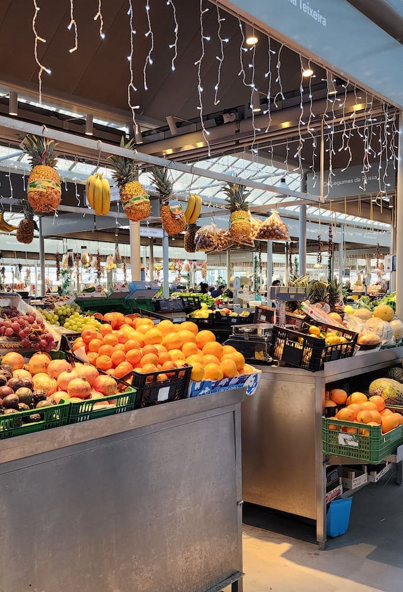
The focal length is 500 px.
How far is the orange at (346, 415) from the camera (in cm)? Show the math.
Endpoints: (335, 415), (355, 415)
True size ≈ 13.0 cm
Size in pixels = 355 − 335 = 20 px
Distance = focal length × true size / size in pixels = 500 × 13.0 / 20 = 325.0 cm
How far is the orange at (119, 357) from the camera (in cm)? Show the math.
Endpoints: (115, 350), (115, 367)
True size ≈ 9.1 cm
Size in pixels = 367 − 350 = 17 px
Distance = focal length × true size / size in pixels = 500 × 9.1 / 17 = 267.6 cm
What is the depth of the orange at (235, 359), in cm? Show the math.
Endpoints: (223, 354), (244, 365)
True size ≈ 13.8 cm
Size in pixels = √((244 − 223)² + (365 − 354)²) = 24 px
Distance = focal length × true size / size in pixels = 500 × 13.8 / 24 = 287.5 cm
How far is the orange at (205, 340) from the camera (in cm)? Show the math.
Endpoints: (197, 345), (214, 334)
True size ≈ 12.6 cm
Size in pixels = √((214 − 197)² + (345 − 334)²) = 20 px
Distance = focal length × true size / size in pixels = 500 × 12.6 / 20 = 315.0 cm
